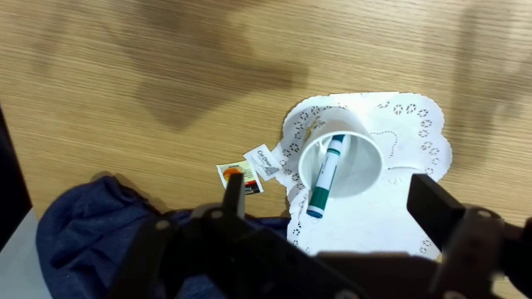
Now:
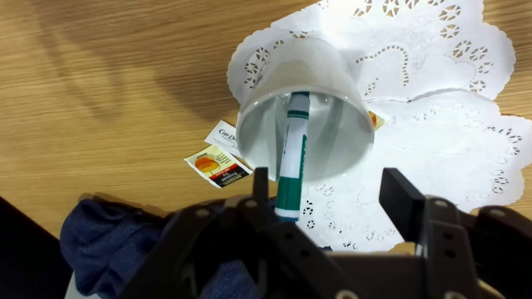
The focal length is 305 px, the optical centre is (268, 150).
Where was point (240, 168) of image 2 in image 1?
[256, 185]
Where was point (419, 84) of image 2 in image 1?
[398, 159]
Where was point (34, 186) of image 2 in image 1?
[60, 152]
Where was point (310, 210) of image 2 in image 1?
[297, 231]
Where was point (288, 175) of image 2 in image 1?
[323, 186]
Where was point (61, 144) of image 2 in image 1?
[121, 123]
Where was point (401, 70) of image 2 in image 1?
[391, 147]
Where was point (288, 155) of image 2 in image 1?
[325, 174]
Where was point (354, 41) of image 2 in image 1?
[371, 121]
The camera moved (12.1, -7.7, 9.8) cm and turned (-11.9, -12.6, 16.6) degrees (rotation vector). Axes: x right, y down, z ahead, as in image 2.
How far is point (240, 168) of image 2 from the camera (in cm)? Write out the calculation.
In image 1: (256, 185)
Lens distortion: small
With the camera's turn undone = (256, 185) rotated by (11.9, 12.6, -16.6) degrees = (324, 114)
Disparity in x = 324 - 240 = 84 px
Pixels from centre = 324 - 268 = 56 px
Depth = (focal length * move right - pixels from centre * move ahead) / disparity = (305 * 12.1 - 56 * 9.8) / 84 = (3690.5 - 548.8) / 84 = 3141.7 / 84 = 37.4 cm
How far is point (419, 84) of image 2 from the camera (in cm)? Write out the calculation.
In image 1: (398, 159)
Lens distortion: small
With the camera's turn undone = (398, 159) rotated by (11.9, 12.6, -16.6) degrees = (479, 38)
Disparity in x = 479 - 419 = 60 px
Pixels from centre = 479 - 268 = 211 px
Depth = (focal length * move right - pixels from centre * move ahead) / disparity = (305 * 12.1 - 211 * 9.8) / 60 = (3690.5 - 2067.8) / 60 = 1622.7 / 60 = 27.0 cm
